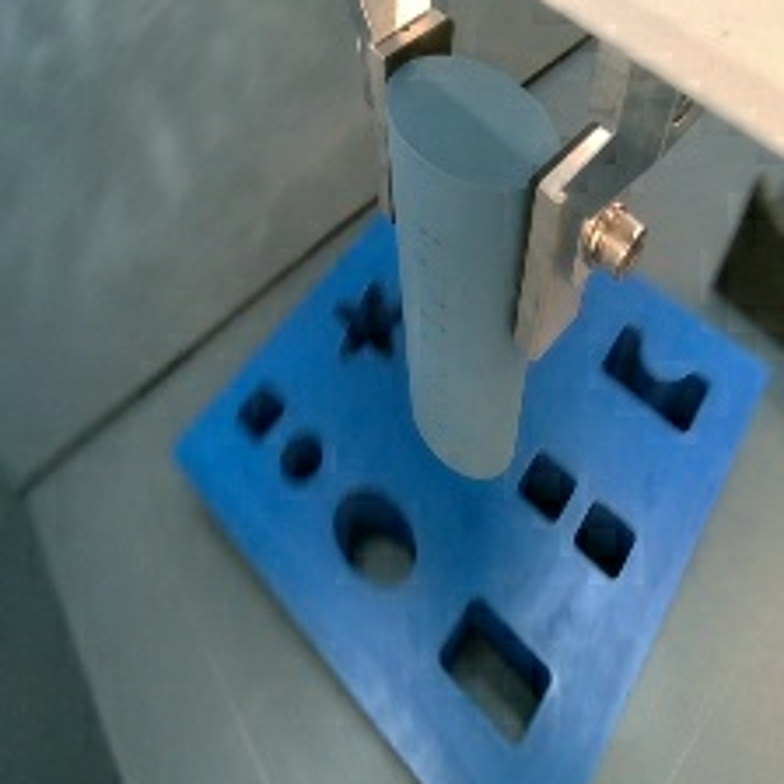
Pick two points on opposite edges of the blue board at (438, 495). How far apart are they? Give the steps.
Real span ≈ 24.1 cm
Endpoints: (217, 396), (671, 600)
Apparent span = √((671 − 217)² + (600 − 396)²) = 498 px
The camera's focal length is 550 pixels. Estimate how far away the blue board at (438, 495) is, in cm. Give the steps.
Depth = focal length × real span / apparent span = 550 × 24.1 / 498 = 26.6 cm
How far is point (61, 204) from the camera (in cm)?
33.1
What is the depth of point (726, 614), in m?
0.29
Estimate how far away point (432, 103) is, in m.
0.12
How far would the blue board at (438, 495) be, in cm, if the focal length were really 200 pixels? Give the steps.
Depth = focal length × real span / apparent span = 200 × 24.1 / 498 = 9.7 cm
